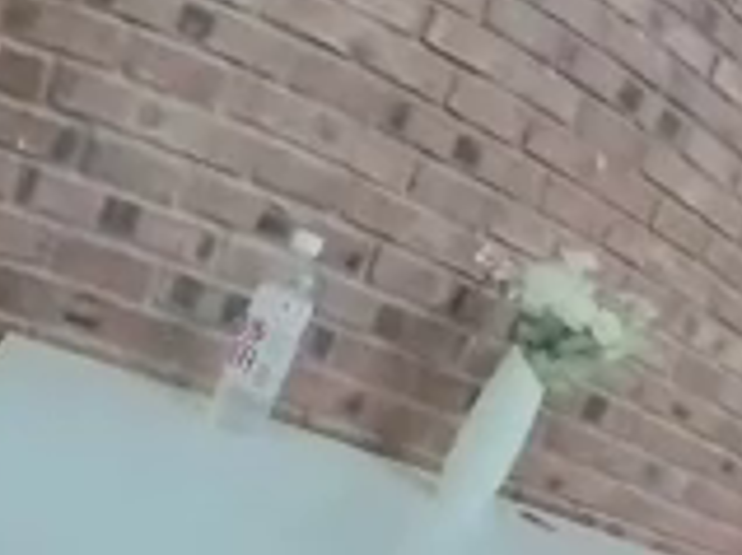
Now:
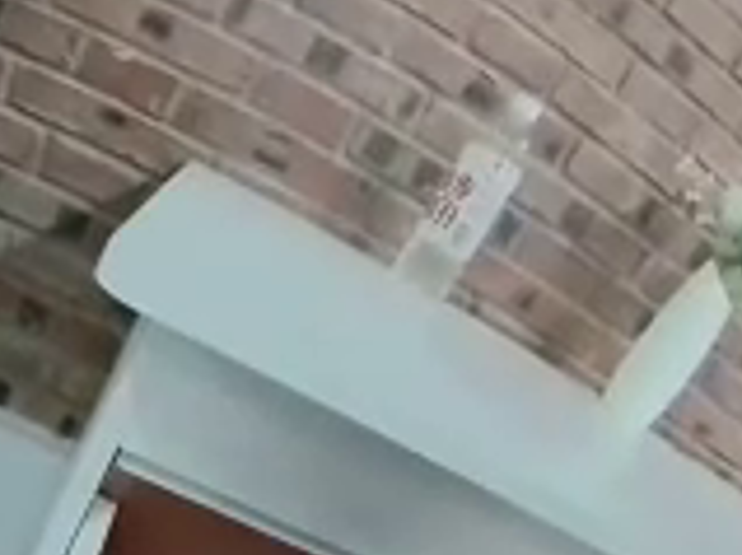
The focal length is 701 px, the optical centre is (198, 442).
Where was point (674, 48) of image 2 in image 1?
[459, 140]
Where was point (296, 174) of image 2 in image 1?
[109, 329]
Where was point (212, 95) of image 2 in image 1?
[16, 270]
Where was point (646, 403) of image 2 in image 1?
[483, 480]
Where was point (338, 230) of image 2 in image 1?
[158, 374]
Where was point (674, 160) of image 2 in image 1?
[475, 248]
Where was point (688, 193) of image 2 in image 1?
[495, 274]
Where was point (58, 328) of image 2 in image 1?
out of view
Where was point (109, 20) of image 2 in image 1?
out of view
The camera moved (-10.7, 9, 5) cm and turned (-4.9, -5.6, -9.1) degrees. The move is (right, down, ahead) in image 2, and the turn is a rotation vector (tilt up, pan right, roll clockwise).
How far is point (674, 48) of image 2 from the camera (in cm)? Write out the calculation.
In image 1: (459, 140)
Lens distortion: too large to triangulate
Estimated depth: about 66.5 cm
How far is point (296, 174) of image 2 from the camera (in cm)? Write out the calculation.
In image 1: (109, 329)
Lens distortion: too large to triangulate
Estimated depth: about 74.8 cm
